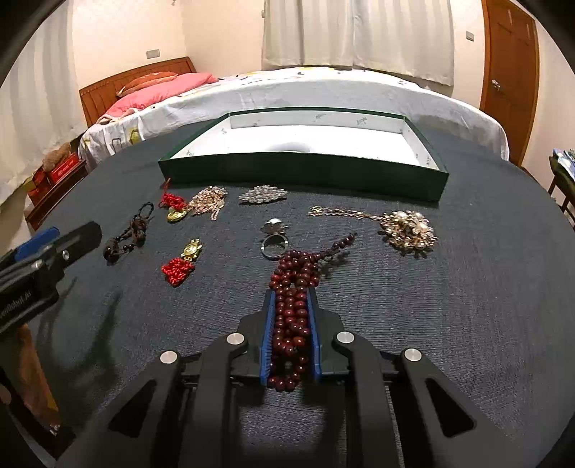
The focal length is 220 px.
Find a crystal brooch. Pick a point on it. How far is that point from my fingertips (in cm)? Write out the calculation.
Where the fingertips would meet: at (292, 302), depth ~ 12.9 cm
Crystal brooch: at (264, 194), depth ~ 19.8 cm
Ahead = object depth - fingertip depth = 19.8 - 12.9 = 6.9 cm
Right of the fingertips ~ -2.5 cm
Down from the fingertips ~ -7.9 cm
Total distance = sqrt(ahead**2 + right**2 + down**2) = sqrt(6.9**2 + (-2.5)**2 + (-7.9)**2) = 10.8 cm
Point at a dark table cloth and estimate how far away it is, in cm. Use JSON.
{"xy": [467, 306], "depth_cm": 10.9}
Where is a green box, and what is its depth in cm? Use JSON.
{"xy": [305, 169], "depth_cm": 19.7}
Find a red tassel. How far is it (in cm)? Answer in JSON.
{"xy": [181, 262], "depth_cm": 14.9}
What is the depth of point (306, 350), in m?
0.092
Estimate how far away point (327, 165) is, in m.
0.188
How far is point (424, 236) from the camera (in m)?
0.141
